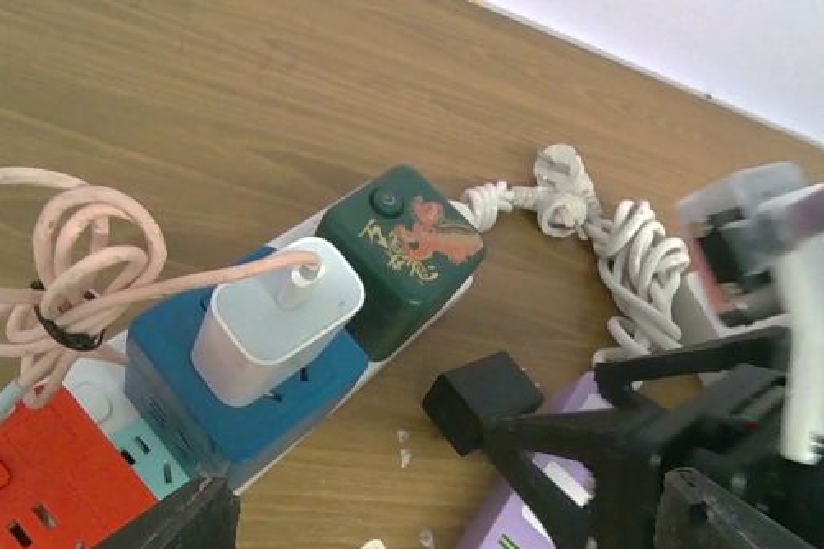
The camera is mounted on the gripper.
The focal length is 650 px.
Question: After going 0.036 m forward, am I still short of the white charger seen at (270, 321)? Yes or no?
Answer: yes

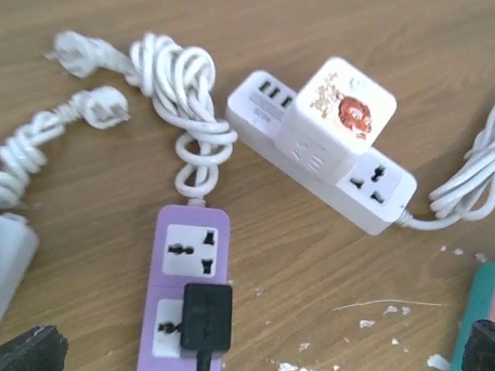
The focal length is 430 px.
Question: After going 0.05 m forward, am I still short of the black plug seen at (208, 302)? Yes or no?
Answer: yes

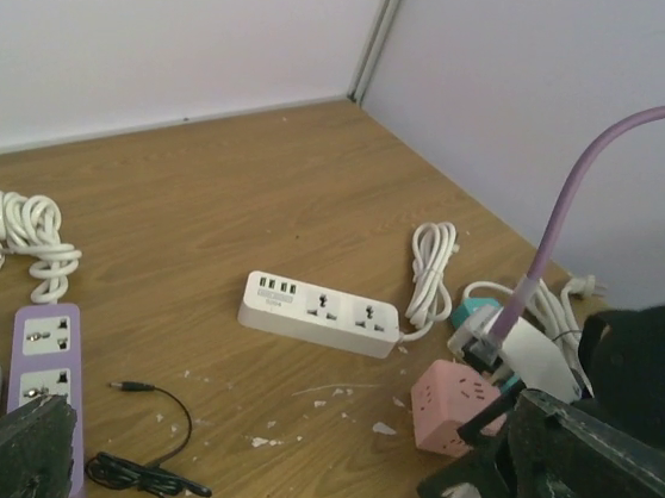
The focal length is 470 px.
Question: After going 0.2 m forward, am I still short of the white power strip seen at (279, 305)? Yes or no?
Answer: yes

